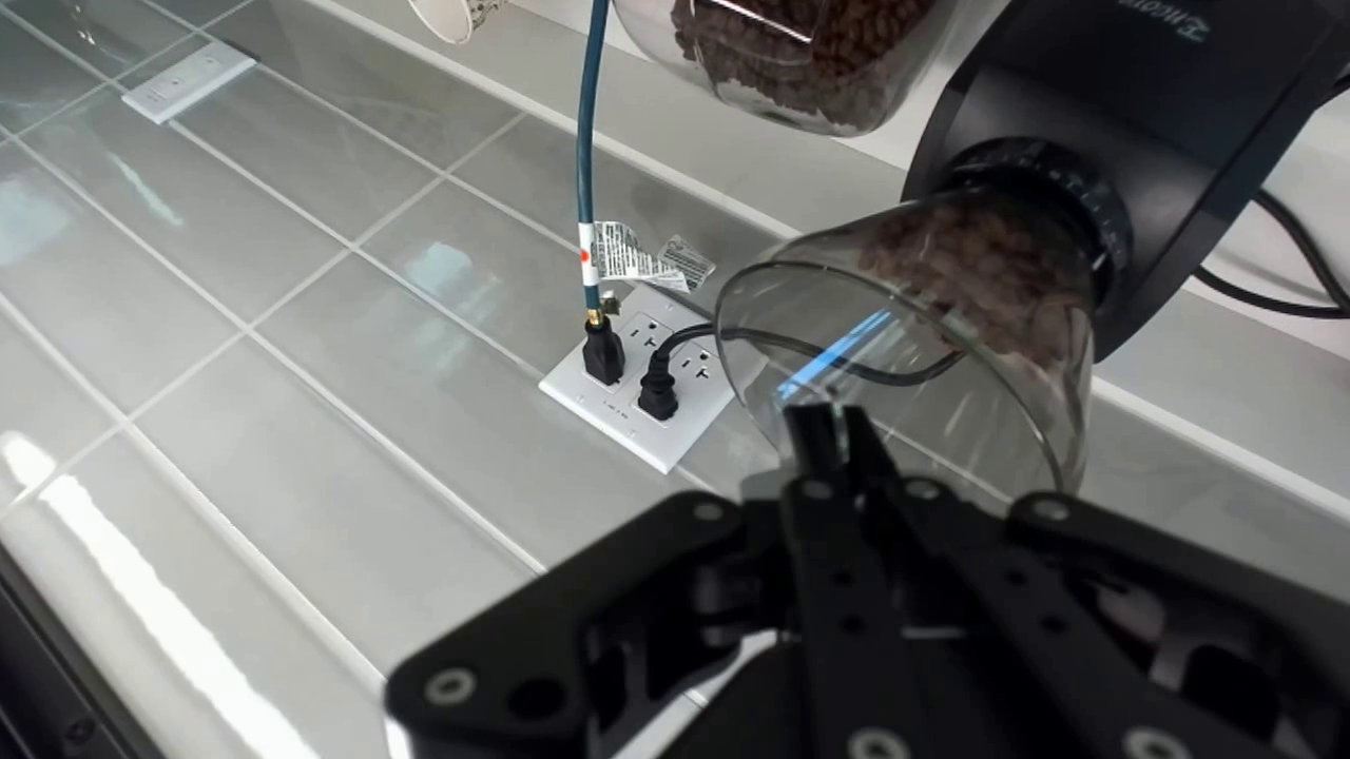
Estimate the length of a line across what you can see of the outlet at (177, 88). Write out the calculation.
Actual size ~ 11.4 cm
Edge pixels: (138, 111), (239, 52)
Apparent size = sqrt((239 - 138)**2 + (111 - 52)**2) = 117 px
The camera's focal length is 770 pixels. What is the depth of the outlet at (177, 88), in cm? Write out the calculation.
Distance = focal length * actual size / apparent size = 770 * 11.4 / 117 = 75.0 cm
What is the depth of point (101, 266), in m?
0.64
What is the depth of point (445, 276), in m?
0.60
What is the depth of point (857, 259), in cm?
23.3
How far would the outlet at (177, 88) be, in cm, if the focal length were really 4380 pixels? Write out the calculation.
Distance = focal length * actual size / apparent size = 4380 * 11.4 / 117 = 426.8 cm
